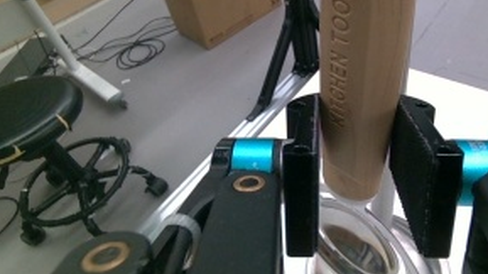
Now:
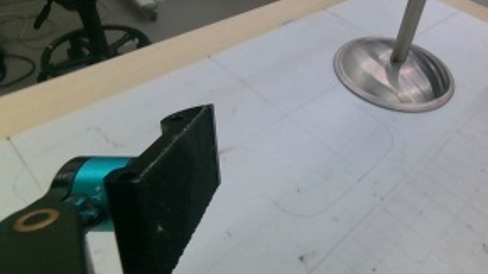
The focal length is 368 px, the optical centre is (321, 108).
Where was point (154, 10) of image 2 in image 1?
[122, 99]
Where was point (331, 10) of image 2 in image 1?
hidden
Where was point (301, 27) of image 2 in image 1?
hidden
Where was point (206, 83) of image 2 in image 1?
out of view
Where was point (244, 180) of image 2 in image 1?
out of view
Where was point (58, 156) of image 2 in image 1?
out of view
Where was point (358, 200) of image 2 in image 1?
out of view
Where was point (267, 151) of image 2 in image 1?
out of view
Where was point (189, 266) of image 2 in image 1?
out of view
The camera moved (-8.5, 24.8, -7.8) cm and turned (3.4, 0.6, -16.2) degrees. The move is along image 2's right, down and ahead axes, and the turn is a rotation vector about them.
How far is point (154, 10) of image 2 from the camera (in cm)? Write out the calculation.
In image 1: (122, 99)
Lens distortion: small
Without the rotation = (122, 99) rotated by (-3.4, -0.6, 16.2) degrees = (125, 65)
Disparity in y = 65 - 10 = 55 px
Pixels from centre = 65 - 108 = -43 px
Depth = (focal length * move down - pixels from centre * move ahead) / disparity = (368 * 24.8 - (-43) * (-7.8)) / 55 = (9126.4 - 335.4) / 55 = 8791 / 55 = 159.8 cm
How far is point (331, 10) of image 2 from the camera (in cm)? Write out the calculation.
In image 1: hidden, so can't triangulate
Depth by eye ≈ 54.9 cm
